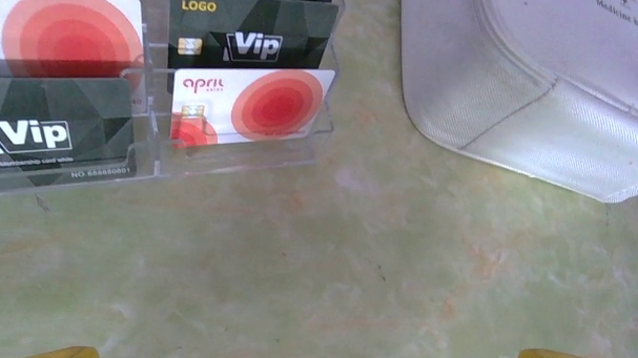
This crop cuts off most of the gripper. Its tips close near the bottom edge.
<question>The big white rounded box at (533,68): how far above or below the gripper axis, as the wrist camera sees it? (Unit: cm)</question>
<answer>Just 3.1 cm up.</answer>
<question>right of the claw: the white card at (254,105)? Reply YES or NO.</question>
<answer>NO.</answer>
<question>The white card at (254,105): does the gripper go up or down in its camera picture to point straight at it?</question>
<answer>Looks like up.</answer>
